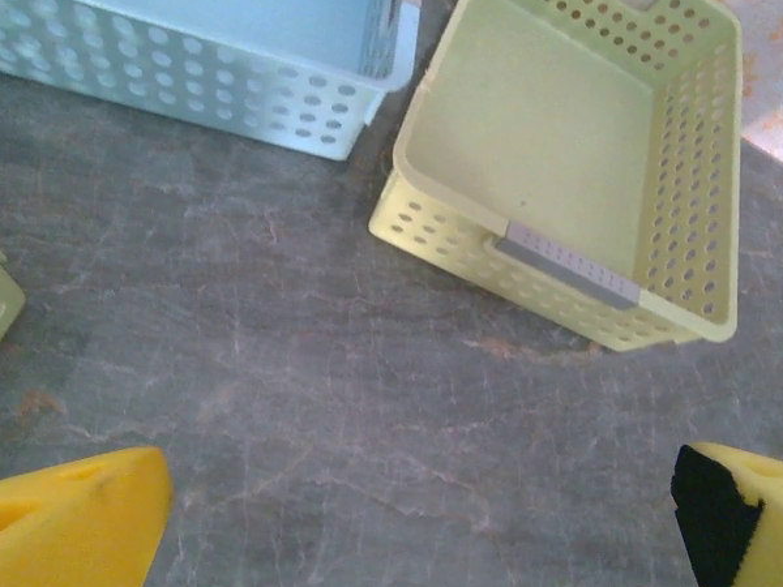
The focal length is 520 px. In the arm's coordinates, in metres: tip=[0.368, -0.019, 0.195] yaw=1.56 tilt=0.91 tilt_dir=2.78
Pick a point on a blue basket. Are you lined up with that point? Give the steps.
Blue basket: at (196, 85)
Going straight down, the gripper lands at: (275, 481)
Offset right in the picture ≈ -0.063 m
Offset up in the picture ≈ 0.189 m
Picture right, in the arm's axes = (cos(yaw), sin(yaw)) = (cos(1.56), sin(1.56)) = (0.011, 1.000)
Picture up, in the arm's axes = (-sin(yaw), cos(yaw)) = (-1.000, 0.011)
Move = offset right × picture right + offset up × picture up = -0.063 × (0.011, 1.000) + 0.189 × (-1.000, 0.011) = (-0.190, -0.061) m
New position = tip + move = (0.368, -0.019) + (-0.190, -0.061) = (0.178, -0.080) m
Distance to move = √((-0.190)² + (-0.061)²) = 0.200 m
Lined up (within 0.02 m)? 0.200 ≥ 0.02, so no
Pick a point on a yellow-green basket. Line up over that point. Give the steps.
Yellow-green basket: at (680, 163)
Going straight down, the gripper lands at: (275, 481)
Offset right in the picture ≈ 0.273 m
Offset up in the picture ≈ 0.221 m
Picture right, in the arm's axes = (cos(yaw), sin(yaw)) = (cos(1.56), sin(1.56)) = (0.011, 1.000)
Picture up, in the arm's axes = (-sin(yaw), cos(yaw)) = (-1.000, 0.011)
Move = offset right × picture right + offset up × picture up = 0.273 × (0.011, 1.000) + 0.221 × (-1.000, 0.011) = (-0.218, 0.275) m
New position = tip + move = (0.368, -0.019) + (-0.218, 0.275) = (0.150, 0.256) m
Distance to move = √((-0.218)² + 0.275²) = 0.351 m
Lined up already (within 0.02 m)? 0.351 ≥ 0.02, so no
